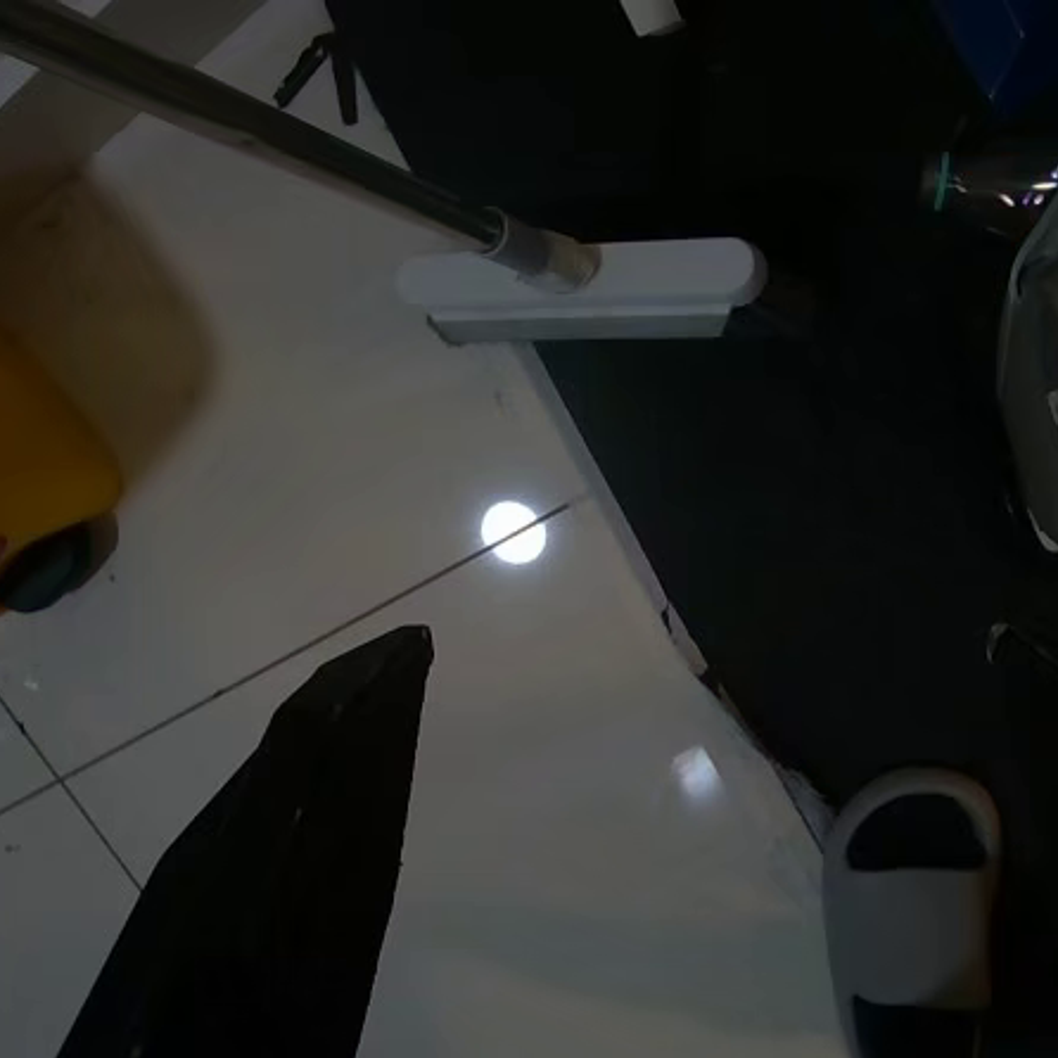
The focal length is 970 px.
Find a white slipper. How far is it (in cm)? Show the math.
Position in the image: (904, 926)
Opposite edges: (826, 920), (990, 920)
Span in pixels = 990 - 826 = 164 px
Actual span ≈ 9.9 cm
Depth = focal length * actual span / span in pixels = 970 * 9.9 / 164 = 58.6 cm
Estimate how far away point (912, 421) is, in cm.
56.0
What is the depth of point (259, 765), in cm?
8.2
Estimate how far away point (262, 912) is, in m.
0.071
